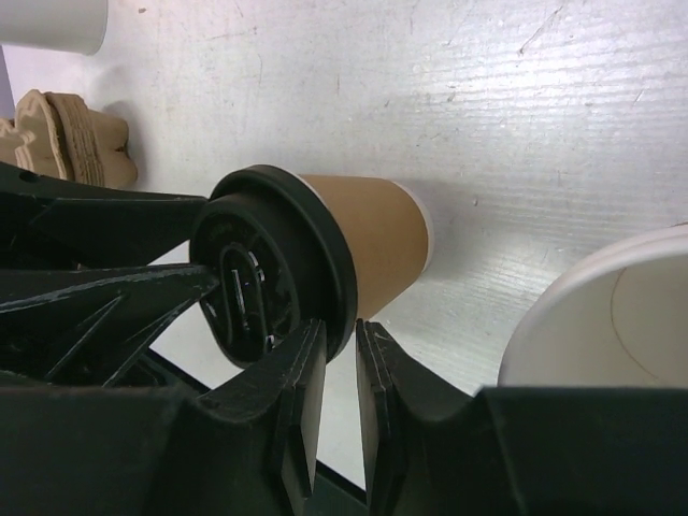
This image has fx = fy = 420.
what is distance of the cup wall located at x=375, y=238 to the camera
(in cm)
Answer:
17.1 centimeters.
Who's closer to the camera, the spot at x=644, y=329 or the spot at x=62, y=81?
Answer:
The spot at x=644, y=329.
The spot at x=555, y=188 closer than 30 centimeters to the lens? Return a boolean.
Answer:
True
Depth of the spot at x=249, y=33 from the viewer? (in cm)
Answer:
27.9 centimeters.
So how far away from us is the spot at x=186, y=139 in this picture? (in cm)
Answer:
35.3 centimeters.
How long would a straight line from the spot at x=186, y=139 to the cup wall located at x=375, y=238 be? (in cm)
Answer:
24.8 centimeters.
